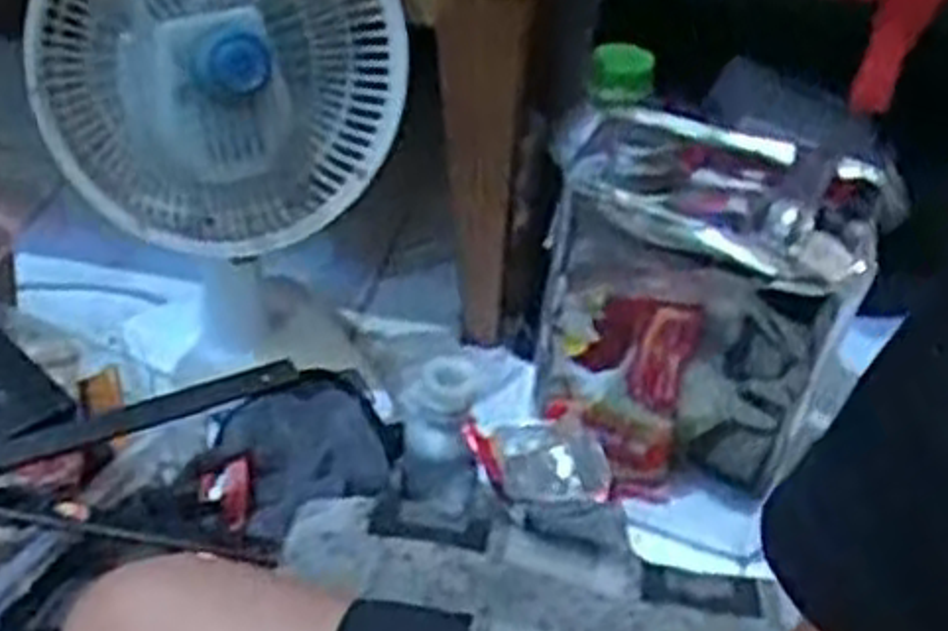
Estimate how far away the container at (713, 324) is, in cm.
78.4
